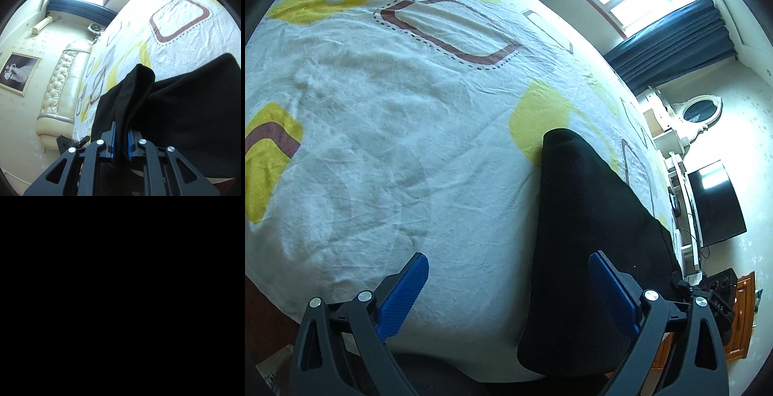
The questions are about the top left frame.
Along the viewing direction, how far away is the bed sheet at (173, 49)? (in cm) Answer in JSON.
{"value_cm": 15.9}
Compute the norm of the vector from the black pants at (188, 105) to the surface at (157, 153). (in cm) Answer in JSON.
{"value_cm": 8.3}
What is the distance between the camera and the cream tufted headboard at (60, 90)? (in cm) Answer in JSON.
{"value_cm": 106.8}
What's the length of the vector from the surface at (91, 106) to the bed sheet at (173, 49)? (in cm) Answer in JSON.
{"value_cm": 52.2}
Compute the depth of the black pants at (188, 105) in camera coordinates. (in cm) Answer in JSON.
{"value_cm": 10.1}
From where this photo was taken, how far away is the surface at (104, 144)? (in cm) Answer in JSON.
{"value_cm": 7.3}
In this photo, does the surface at (188, 135) lie less than 20 cm from the point the shot was taken from? Answer in JSON.
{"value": true}
Seen from the camera, which is farther off, the surface at (91, 106) or the surface at (126, 110)? Answer in JSON.
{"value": "surface at (91, 106)"}
